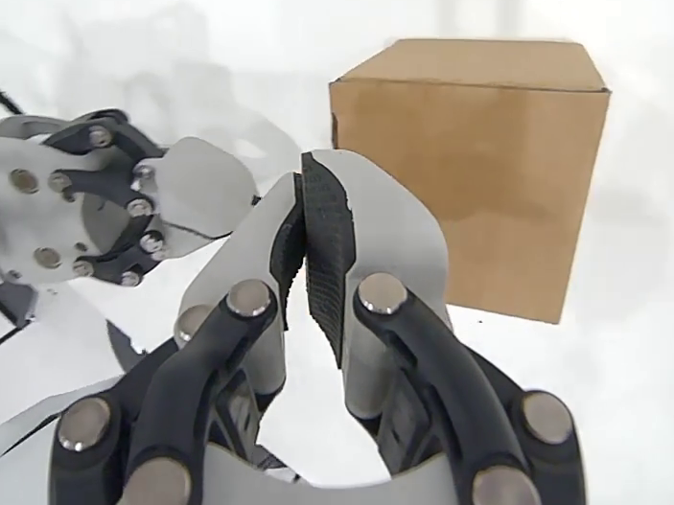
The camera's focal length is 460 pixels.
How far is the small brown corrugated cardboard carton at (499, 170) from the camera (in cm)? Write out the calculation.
Physical span ~ 7.5 cm
Endpoints: (334, 139), (589, 188)
Span in pixels = sqrt((589 - 334)**2 + (188 - 139)**2) = 260 px
Distance from the camera = focal length * physical span / span in pixels = 460 * 7.5 / 260 = 13.3 cm
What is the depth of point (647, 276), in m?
0.212
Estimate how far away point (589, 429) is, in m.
0.261
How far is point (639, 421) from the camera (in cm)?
24.5
